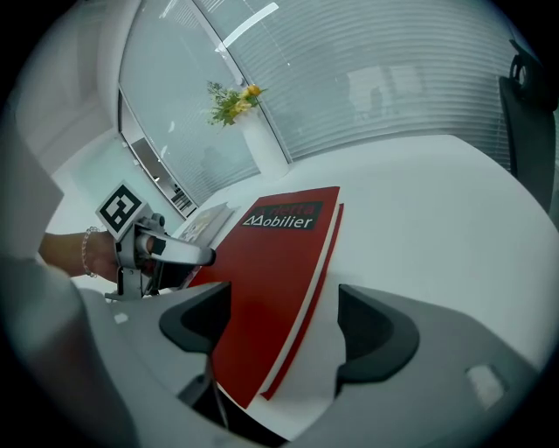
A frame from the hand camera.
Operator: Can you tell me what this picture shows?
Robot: A wide-angle view from a gripper shows a white table with red books or binders and a vase of yellow flowers on it, while a person's hand holds another gripper device at the left, in a room with glass walls and blinds.
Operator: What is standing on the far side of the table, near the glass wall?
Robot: A white vase of flowers
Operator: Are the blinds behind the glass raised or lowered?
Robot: The blinds are lowered.
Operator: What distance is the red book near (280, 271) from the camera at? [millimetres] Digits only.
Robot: 121
